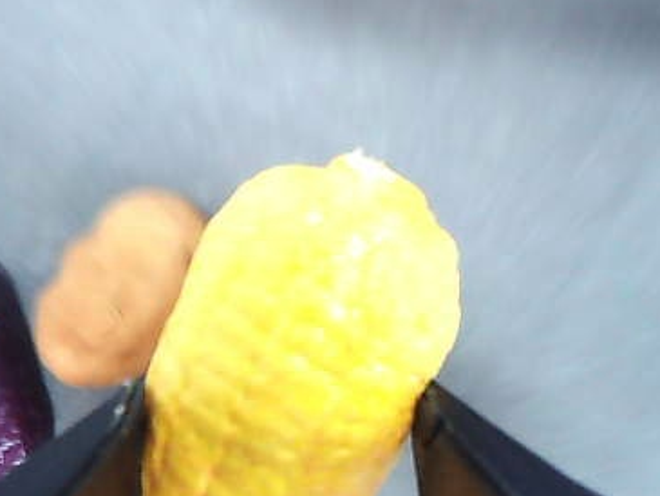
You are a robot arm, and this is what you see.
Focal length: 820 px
closest between the yellow corn cob located at (x=292, y=404) and the potato located at (x=114, y=294)	yellow corn cob
est. distance the yellow corn cob located at (x=292, y=404) to the point at (x=514, y=15) (meters)	0.31
farther from viewpoint the point at (x=514, y=15) vs the point at (x=424, y=444)	point at (x=514, y=15)
depth gap the point at (x=103, y=6) vs the point at (x=311, y=433) (meters)	0.37
